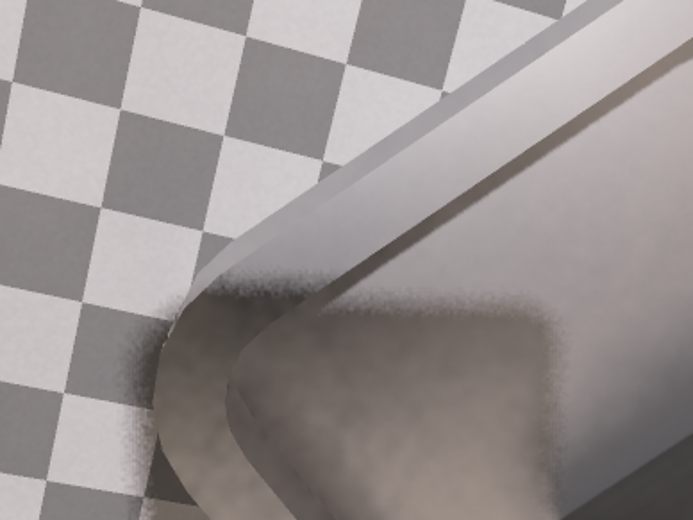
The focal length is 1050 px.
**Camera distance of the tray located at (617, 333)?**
13.1 cm.

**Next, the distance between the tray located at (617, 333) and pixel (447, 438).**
2.6 cm.

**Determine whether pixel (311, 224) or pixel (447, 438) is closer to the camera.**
Pixel (311, 224).

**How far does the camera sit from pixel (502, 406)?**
13.3 cm.

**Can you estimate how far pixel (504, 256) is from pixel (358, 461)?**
3.2 cm.

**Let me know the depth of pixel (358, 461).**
13.4 cm.

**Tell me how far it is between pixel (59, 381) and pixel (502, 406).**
5.4 cm.

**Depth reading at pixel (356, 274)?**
12.8 cm.

